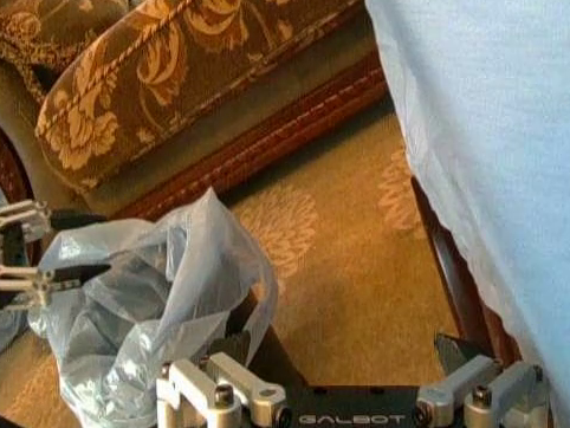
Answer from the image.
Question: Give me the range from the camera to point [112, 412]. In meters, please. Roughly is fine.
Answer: 0.40 meters

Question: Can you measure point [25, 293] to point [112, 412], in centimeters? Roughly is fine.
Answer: 15 centimeters

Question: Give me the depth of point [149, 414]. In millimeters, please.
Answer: 402 millimeters

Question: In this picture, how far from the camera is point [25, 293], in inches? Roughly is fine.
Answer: 18 inches

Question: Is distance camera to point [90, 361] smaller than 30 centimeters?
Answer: no

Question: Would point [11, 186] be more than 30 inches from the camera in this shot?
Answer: yes

